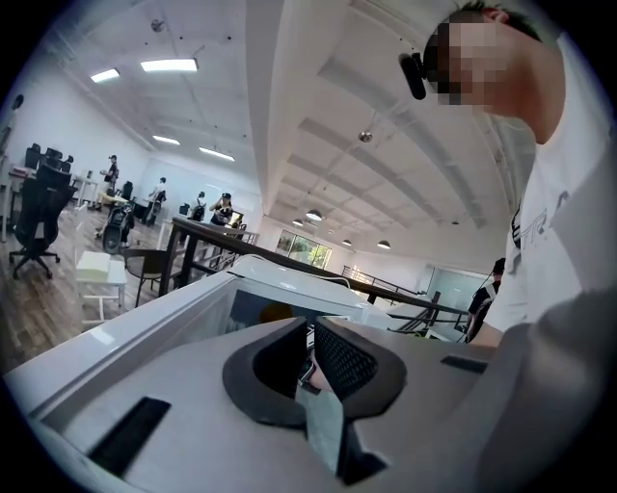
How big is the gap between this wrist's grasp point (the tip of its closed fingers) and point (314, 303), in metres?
0.243

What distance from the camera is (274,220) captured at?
6395 millimetres

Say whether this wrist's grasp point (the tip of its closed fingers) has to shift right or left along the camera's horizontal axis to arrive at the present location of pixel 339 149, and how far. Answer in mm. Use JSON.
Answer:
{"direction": "right", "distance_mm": 708}

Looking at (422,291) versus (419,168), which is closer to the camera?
(419,168)

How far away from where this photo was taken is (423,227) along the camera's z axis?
4989 millimetres

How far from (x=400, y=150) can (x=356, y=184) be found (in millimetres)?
2088

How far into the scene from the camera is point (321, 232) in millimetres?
6612

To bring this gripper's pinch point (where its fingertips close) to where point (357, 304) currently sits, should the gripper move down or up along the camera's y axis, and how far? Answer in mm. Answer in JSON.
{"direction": "down", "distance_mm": 119}

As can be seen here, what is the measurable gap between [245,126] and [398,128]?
12.600 feet

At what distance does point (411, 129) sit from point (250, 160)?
481.4cm

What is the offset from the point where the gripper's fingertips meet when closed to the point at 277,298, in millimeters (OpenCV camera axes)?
(-84, 68, 203)

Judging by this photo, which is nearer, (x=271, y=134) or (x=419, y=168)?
(x=271, y=134)

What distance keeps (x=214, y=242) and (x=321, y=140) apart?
364.2cm

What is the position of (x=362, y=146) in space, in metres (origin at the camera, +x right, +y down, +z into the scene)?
(1.226, -2.375, 3.004)

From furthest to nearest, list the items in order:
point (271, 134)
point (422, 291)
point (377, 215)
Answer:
point (377, 215) → point (422, 291) → point (271, 134)

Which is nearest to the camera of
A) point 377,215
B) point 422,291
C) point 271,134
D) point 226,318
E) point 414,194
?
point 226,318

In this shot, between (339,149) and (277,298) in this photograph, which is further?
(339,149)

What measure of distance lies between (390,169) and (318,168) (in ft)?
7.400

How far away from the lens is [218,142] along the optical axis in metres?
3.921

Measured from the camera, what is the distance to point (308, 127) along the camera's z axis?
284.1 centimetres

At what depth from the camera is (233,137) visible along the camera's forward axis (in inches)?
145.13

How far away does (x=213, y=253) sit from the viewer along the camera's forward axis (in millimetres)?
2022

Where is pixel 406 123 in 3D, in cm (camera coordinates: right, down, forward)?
(159.2, -203.8, 174.1)

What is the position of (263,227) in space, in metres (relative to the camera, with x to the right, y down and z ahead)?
(-2.065, -0.773, 6.165)

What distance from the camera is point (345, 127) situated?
2.622 meters

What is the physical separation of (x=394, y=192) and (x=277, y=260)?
471.6 centimetres

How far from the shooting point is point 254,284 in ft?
0.972
